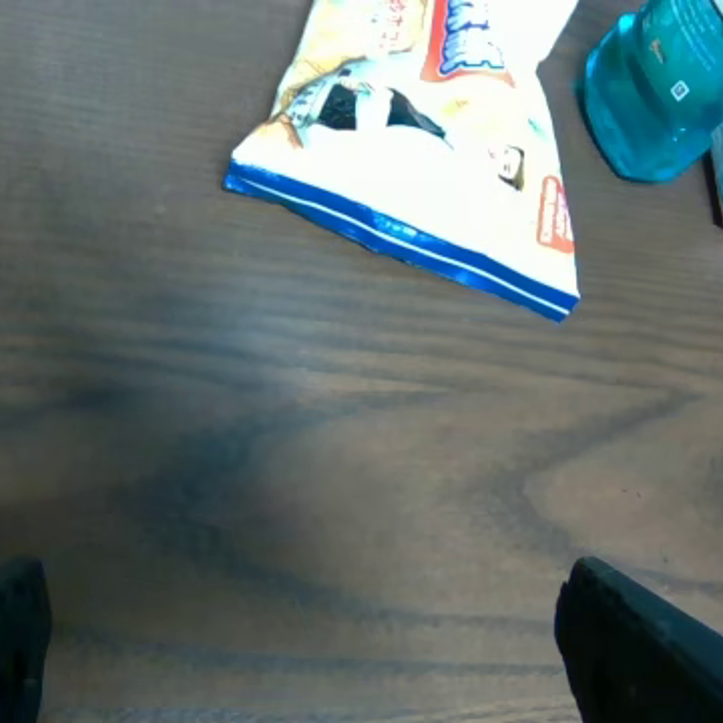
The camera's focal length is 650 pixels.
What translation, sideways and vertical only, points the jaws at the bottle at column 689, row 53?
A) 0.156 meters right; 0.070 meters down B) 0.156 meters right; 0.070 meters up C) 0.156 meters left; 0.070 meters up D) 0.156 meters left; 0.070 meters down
B

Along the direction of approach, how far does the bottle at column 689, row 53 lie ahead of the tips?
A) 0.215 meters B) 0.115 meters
A

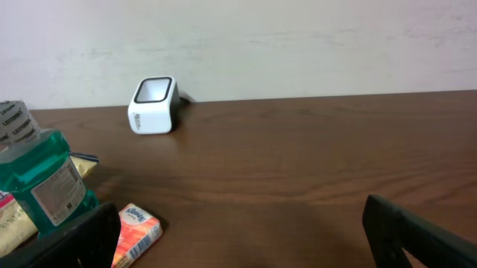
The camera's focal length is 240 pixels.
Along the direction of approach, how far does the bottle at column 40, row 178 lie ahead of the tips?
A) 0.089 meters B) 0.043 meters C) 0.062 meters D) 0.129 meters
D

